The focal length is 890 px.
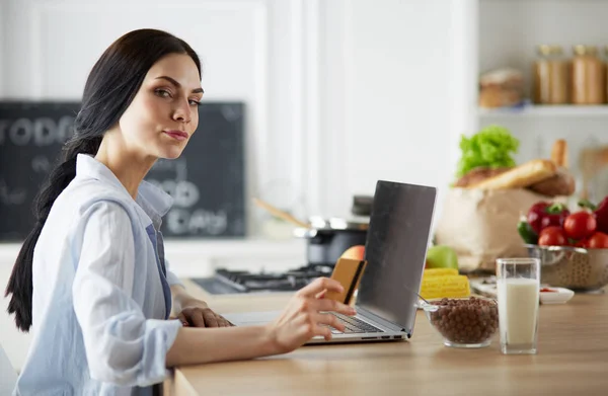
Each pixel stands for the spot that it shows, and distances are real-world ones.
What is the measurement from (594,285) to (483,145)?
674 millimetres

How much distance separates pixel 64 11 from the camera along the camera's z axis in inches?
172

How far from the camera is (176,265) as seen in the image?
13.6 ft

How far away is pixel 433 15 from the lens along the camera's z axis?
4.46m

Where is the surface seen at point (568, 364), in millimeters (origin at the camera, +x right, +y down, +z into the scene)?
(369, 231, 1238)

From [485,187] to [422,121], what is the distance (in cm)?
211

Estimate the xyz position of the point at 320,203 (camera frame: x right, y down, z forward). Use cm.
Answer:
(8, 3, 444)

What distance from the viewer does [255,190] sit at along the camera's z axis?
454cm

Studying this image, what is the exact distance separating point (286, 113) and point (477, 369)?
3.36 meters

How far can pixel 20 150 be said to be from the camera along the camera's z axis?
4.38 meters

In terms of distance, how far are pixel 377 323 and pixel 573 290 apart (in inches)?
25.7

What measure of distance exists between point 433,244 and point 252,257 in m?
1.70

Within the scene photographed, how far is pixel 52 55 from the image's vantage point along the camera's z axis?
14.3ft

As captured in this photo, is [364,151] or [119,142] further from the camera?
[364,151]

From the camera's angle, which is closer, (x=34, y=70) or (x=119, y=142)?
(x=119, y=142)

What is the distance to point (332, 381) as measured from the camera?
1.16 meters

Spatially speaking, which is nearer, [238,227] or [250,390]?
[250,390]

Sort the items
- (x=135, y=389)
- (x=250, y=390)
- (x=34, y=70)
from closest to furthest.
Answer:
(x=250, y=390), (x=135, y=389), (x=34, y=70)

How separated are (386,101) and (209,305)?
269 cm

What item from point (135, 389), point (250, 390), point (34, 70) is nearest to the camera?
point (250, 390)

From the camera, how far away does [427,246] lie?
4.73ft

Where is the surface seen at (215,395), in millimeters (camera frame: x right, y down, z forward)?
(-108, 240, 1078)

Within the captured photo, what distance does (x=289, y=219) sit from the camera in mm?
2486
